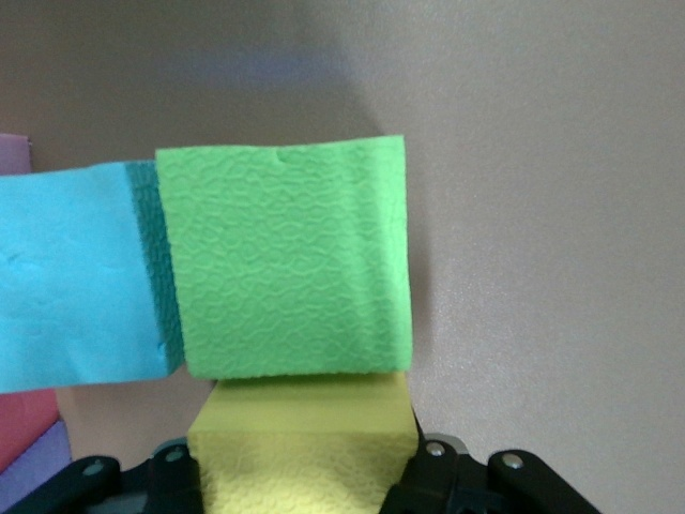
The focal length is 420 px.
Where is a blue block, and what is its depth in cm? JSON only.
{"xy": [75, 278], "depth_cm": 10.6}
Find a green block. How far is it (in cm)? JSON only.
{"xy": [290, 262], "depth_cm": 10.2}
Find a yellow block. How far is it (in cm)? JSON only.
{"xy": [305, 443], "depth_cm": 10.5}
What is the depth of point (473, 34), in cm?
14.5
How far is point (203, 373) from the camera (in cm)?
10.9
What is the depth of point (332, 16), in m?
0.144
